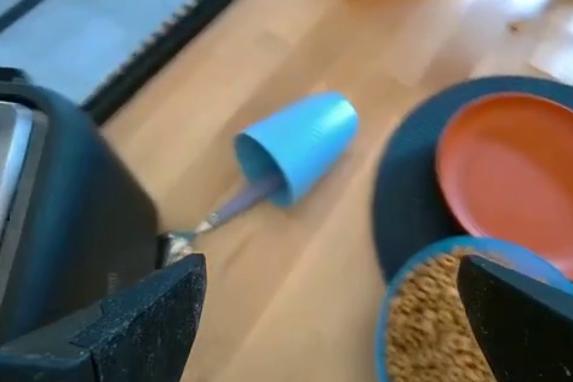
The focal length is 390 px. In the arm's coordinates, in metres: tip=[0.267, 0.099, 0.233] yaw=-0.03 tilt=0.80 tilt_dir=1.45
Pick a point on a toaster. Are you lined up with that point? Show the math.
Toaster: pixel (12, 209)
Going straight down, the gripper lands at: (282, 349)
Error right in the picture ≈ -0.133 m
Error up in the picture ≈ 0.043 m
Picture right, in the arm's axes = (cos(yaw), sin(yaw)) = (cos(-0.03), sin(-0.03)) = (1.000, -0.030)
Picture up, in the arm's axes = (-sin(yaw), cos(yaw)) = (0.030, 1.000)
Move = error right × picture right + error up × picture up = -0.133 × (1.000, -0.030) + 0.043 × (0.030, 1.000) = (-0.132, 0.047) m
Goal = tip + move = (0.267, 0.099) + (-0.132, 0.047) = (0.135, 0.146) m
Distance to move = √((-0.132)² + 0.047²) = 0.140 m
Lined up (within 0.02 m)? 0.140 ≥ 0.02, so no
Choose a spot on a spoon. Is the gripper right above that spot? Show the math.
Spoon: pixel (221, 211)
Going straight down, the gripper lands at: (282, 349)
Error right in the picture ≈ -0.061 m
Error up in the picture ≈ 0.122 m
Picture right, in the arm's axes = (cos(yaw), sin(yaw)) = (cos(-0.03), sin(-0.03)) = (1.000, -0.030)
Picture up, in the arm's axes = (-sin(yaw), cos(yaw)) = (0.030, 1.000)
Move = error right × picture right + error up × picture up = -0.061 × (1.000, -0.030) + 0.122 × (0.030, 1.000) = (-0.057, 0.124) m
Goal = tip + move = (0.267, 0.099) + (-0.057, 0.124) = (0.210, 0.223) m
Distance to move = √((-0.057)² + 0.124²) = 0.136 m
Lined up (within 0.02 m)? 0.136 ≥ 0.02, so no
